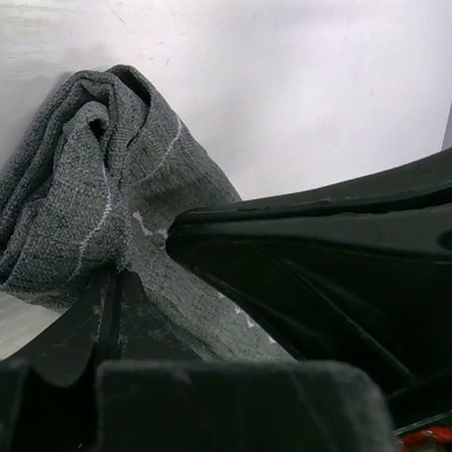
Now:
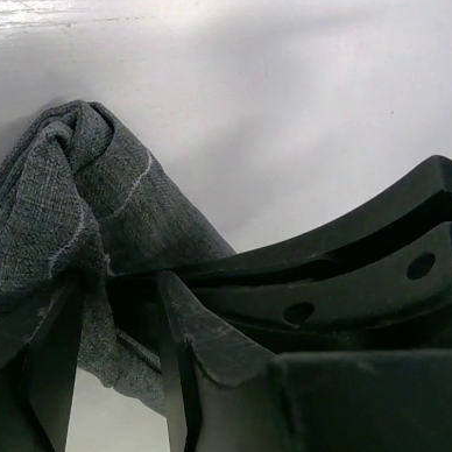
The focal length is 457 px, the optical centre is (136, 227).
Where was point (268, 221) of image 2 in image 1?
[266, 190]
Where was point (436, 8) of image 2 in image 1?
[404, 12]
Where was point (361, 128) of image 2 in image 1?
[344, 113]
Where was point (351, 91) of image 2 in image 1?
[336, 75]
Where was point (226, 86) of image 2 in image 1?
[235, 48]
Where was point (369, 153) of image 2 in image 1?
[350, 139]
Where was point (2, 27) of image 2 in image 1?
out of view
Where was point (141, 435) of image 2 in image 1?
hidden
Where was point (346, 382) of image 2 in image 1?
on the gripper
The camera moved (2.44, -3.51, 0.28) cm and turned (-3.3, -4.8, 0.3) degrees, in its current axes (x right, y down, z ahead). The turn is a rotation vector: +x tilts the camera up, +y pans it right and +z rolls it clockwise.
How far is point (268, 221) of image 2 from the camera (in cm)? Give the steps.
Match in image 1: (266, 190)
Lens distortion: small
Without the rotation = (266, 190) rotated by (3.3, 4.8, -0.3) degrees = (309, 161)
Disparity in y = 161 - 221 = -60 px
Pixels from centre = 161 - 227 = -66 px
Depth = (focal length · move down - pixels from centre · move ahead) / disparity = (457 · (-3.51) - (-66) · 0.28) / (-60) = (-1604.07 - (-18.48)) / (-60) = -1585.59 / (-60) = 26.4 cm
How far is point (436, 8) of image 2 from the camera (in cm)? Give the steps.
Match in image 1: (404, 12)
Lens distortion: too large to triangulate
Depth by eye ≈ 33.3 cm
